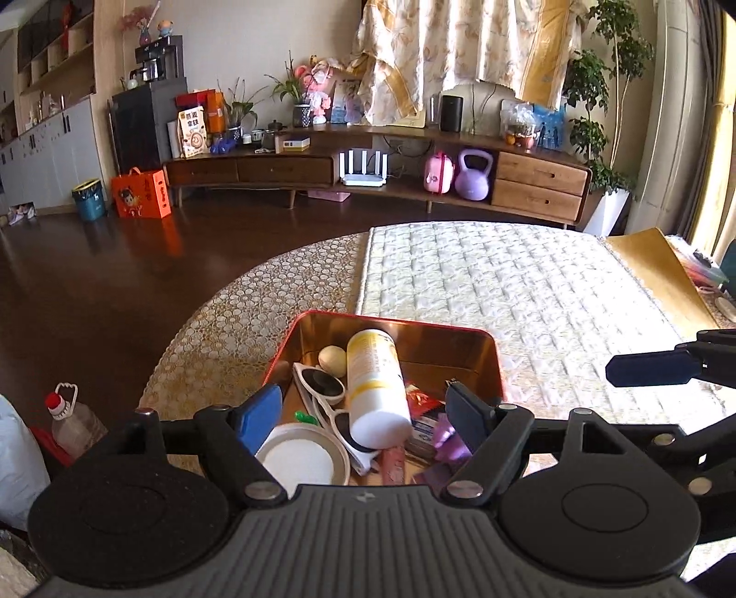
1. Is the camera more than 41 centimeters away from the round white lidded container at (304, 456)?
no
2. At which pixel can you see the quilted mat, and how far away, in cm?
(529, 285), 47.3 centimeters
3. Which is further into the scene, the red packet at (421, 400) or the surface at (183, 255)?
the surface at (183, 255)
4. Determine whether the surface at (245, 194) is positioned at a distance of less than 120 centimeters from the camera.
no
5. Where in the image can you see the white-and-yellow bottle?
(375, 384)
